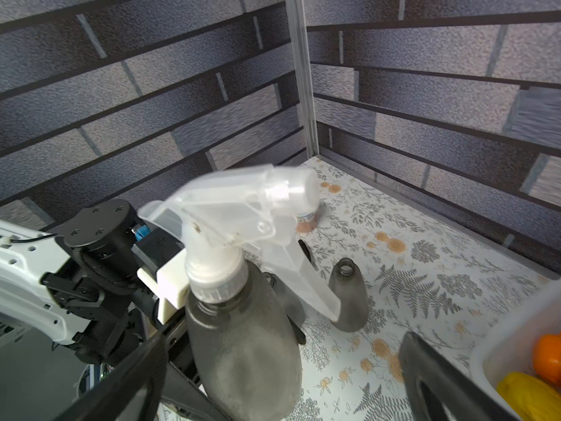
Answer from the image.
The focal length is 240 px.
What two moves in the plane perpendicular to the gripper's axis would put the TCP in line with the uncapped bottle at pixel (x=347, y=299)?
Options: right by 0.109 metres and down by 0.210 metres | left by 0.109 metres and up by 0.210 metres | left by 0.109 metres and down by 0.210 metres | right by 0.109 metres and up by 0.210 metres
right by 0.109 metres and down by 0.210 metres
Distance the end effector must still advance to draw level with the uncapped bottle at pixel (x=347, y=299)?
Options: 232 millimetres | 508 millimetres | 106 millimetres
232 millimetres
